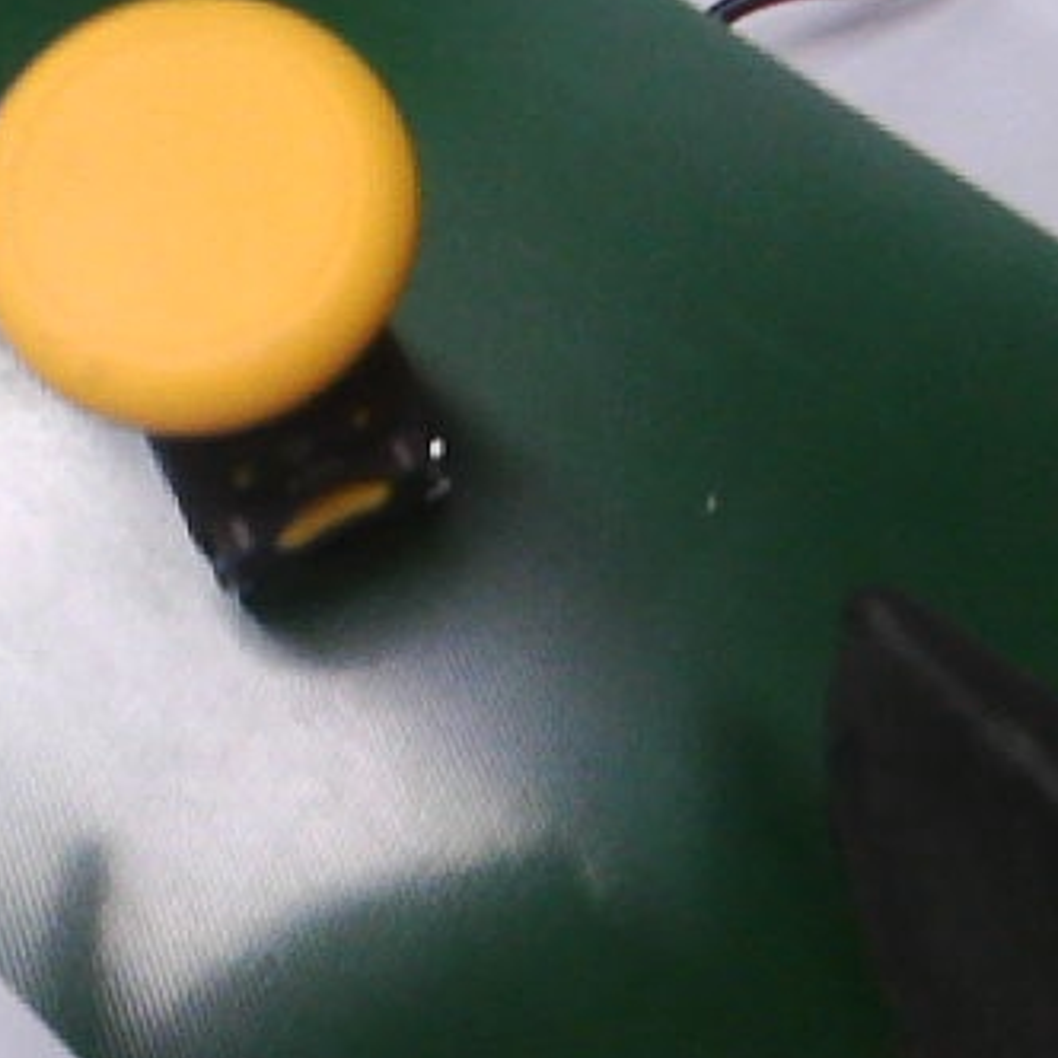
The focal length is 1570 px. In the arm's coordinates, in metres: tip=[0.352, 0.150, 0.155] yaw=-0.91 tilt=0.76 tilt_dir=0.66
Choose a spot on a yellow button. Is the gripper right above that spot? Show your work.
Yellow button: at (195, 176)
Going straight down, the gripper lands at: (350, 821)
Offset right in the image ≈ -0.009 m
Offset up in the image ≈ 0.030 m
Image right, in the arm's axes = (cos(yaw), sin(yaw)) = (cos(-0.91), sin(-0.91)) = (0.614, -0.790)
Image up, in the arm's axes = (-sin(yaw), cos(yaw)) = (0.790, 0.614)
Move = offset right × image right + offset up × image up = -0.009 × (0.614, -0.790) + 0.030 × (0.790, 0.614) = (0.018, 0.026) m
New position = tip + move = (0.352, 0.150) + (0.018, 0.026) = (0.370, 0.176) m
Distance to move = √(0.018² + 0.026²) = 0.032 m
Lined up (within 0.02 m)? 0.032 ≥ 0.02, so no
